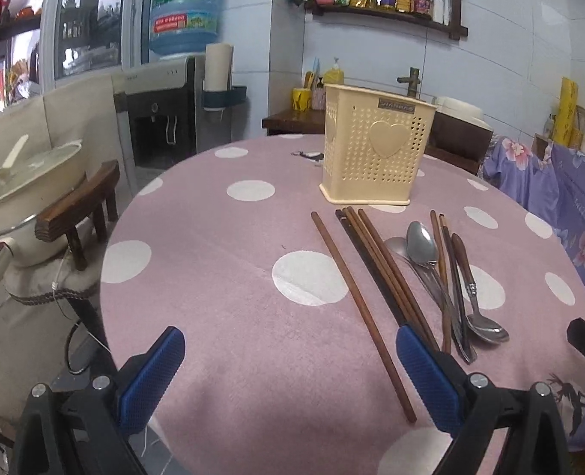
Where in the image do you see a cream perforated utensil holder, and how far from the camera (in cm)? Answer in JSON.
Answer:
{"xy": [377, 148], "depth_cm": 30.6}

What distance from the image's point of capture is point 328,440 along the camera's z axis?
0.379ft

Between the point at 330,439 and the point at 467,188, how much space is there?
541mm

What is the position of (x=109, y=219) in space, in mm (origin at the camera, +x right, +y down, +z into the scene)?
(-403, -46, 477)

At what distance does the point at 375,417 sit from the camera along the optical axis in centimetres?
12.7

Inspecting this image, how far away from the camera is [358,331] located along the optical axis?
7.21 inches

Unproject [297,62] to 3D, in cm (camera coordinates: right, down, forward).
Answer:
(2.7, -84.1, 105.4)

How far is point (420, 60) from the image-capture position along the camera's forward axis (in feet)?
3.021

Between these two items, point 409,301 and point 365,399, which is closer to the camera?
point 365,399

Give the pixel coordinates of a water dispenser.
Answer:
(161, 110)

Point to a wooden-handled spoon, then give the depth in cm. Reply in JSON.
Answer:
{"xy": [472, 289], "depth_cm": 21.7}

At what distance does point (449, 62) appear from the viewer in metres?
0.870

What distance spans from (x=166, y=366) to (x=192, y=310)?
11.0 centimetres

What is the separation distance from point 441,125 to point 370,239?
2.277ft

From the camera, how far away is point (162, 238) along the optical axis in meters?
0.265

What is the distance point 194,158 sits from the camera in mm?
486

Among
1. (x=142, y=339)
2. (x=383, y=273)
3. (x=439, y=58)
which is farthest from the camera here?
(x=439, y=58)

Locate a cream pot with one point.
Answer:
[28,187]

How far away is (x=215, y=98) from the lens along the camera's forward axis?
0.739m

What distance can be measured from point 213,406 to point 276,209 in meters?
0.242

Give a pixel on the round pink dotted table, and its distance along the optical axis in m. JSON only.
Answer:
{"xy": [247, 328], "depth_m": 0.181}

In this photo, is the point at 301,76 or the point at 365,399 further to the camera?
the point at 301,76
